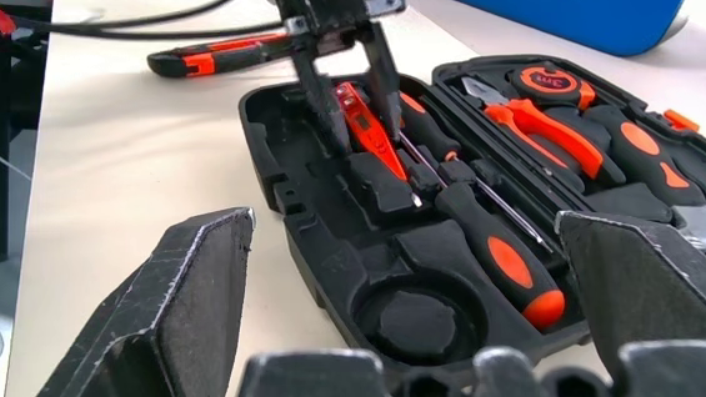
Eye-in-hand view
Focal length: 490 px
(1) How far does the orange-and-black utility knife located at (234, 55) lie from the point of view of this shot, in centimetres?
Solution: Approximately 42.2 cm
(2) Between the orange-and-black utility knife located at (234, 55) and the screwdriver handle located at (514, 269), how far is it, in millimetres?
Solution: Approximately 312 mm
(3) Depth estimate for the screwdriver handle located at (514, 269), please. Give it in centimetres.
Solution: Approximately 23.1 cm
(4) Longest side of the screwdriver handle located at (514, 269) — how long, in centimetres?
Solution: Approximately 9.2 cm
